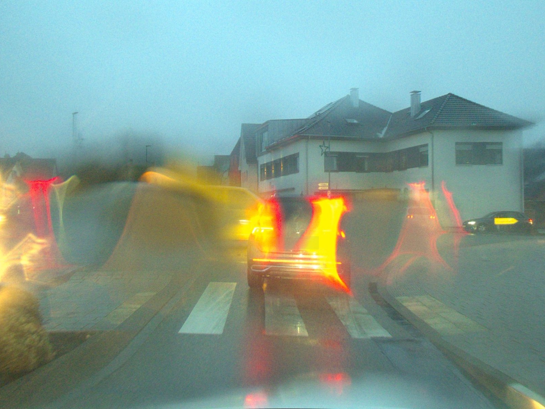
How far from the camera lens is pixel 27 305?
537cm

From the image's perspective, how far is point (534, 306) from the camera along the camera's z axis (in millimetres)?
7719

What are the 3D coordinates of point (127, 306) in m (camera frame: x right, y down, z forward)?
(-2.04, 1.38, 7.84)

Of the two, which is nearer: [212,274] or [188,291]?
[188,291]

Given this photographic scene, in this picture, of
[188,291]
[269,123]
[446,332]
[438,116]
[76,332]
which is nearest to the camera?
[76,332]

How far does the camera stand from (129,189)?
12299 mm

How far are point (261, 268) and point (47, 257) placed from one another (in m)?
8.54

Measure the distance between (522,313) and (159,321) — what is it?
4716 millimetres

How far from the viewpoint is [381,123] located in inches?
2067

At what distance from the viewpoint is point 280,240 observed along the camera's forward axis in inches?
352

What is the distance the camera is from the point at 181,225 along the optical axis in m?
17.6

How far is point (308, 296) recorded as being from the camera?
8.91m

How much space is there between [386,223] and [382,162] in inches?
339

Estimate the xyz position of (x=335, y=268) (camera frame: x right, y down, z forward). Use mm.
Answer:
(1012, 975, 8811)

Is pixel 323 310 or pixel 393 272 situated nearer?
pixel 323 310

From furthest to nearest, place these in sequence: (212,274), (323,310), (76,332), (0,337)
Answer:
(212,274) > (323,310) > (76,332) > (0,337)

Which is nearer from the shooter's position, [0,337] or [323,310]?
[0,337]

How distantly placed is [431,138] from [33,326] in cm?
4094

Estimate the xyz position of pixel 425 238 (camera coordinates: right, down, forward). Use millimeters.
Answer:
(7584, 1576, 27028)

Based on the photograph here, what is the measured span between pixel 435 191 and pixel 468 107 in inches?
294

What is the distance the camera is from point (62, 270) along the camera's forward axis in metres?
12.2

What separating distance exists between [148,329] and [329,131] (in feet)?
141

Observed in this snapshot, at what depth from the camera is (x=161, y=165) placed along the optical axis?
13150 mm
